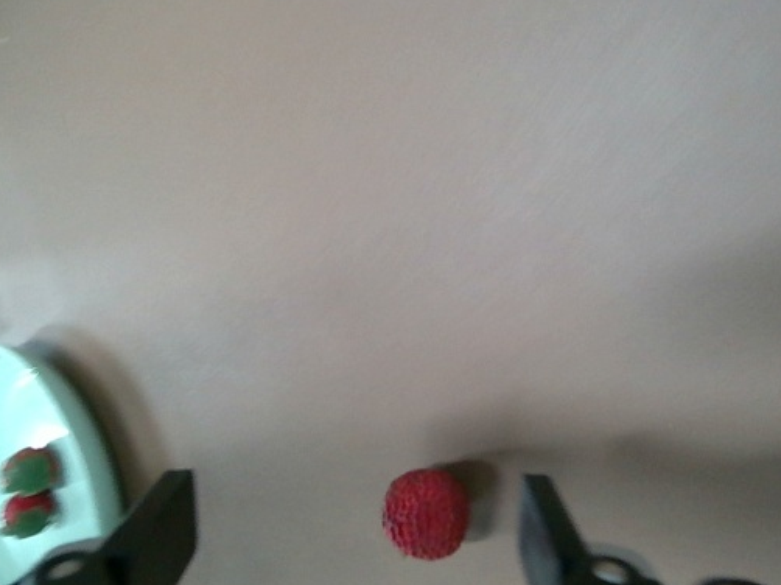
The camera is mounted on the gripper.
### The red strawberry located at 427,506: how wide, in inches? Return JSON.
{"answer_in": 1.2}

### Please compute the straight-line distance between the red strawberry located at 427,506 and the plate located at 10,402. (Unit: inches) Return JSON.
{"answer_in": 14.2}

### What distance separates the red strawberry located at 427,506 from the camera, in inches? Return JSON.
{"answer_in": 8.5}

### From this vantage point, how far off is the plate located at 10,402, in inches? Return JSON.
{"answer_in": 16.9}

